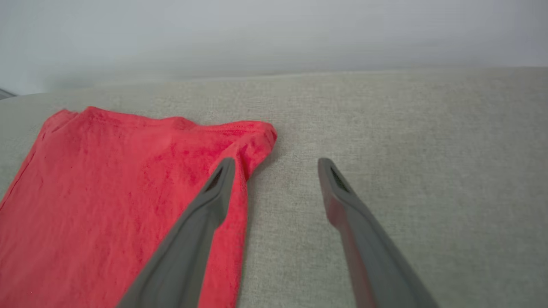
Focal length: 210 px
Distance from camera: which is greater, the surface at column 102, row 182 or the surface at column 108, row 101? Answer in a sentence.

The surface at column 108, row 101 is farther.

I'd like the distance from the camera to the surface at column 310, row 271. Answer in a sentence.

The camera is 157 mm from the surface at column 310, row 271.

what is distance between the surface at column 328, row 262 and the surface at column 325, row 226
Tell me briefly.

Somewhere around 26 mm.

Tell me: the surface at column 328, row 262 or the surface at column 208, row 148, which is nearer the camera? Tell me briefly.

The surface at column 328, row 262, I think.

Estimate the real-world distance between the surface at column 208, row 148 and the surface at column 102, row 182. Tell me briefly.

roughly 131 mm

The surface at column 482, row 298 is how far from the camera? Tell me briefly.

135 mm, roughly.

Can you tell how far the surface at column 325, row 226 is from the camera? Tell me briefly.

Looks like 168 mm.

